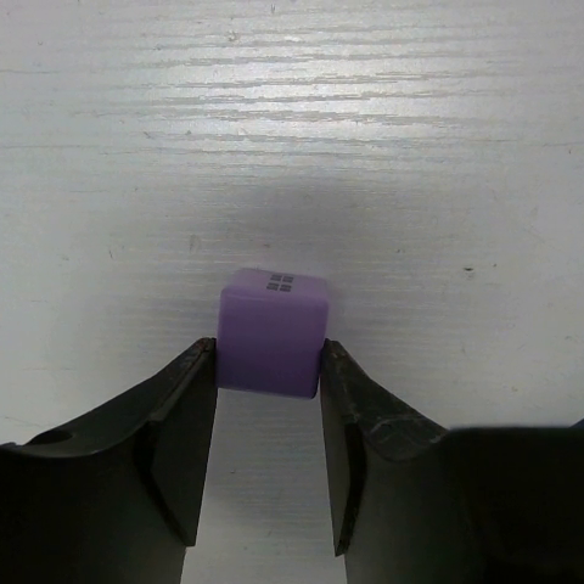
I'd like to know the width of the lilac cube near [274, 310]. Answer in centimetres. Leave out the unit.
2.9
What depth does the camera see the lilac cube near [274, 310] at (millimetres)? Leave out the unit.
130
